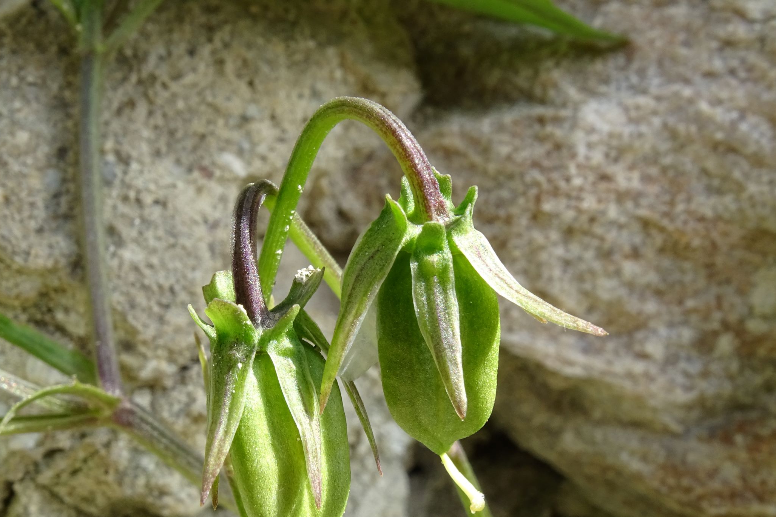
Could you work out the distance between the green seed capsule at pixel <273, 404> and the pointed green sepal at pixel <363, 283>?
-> 9 millimetres
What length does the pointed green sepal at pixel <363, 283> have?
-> 13 millimetres
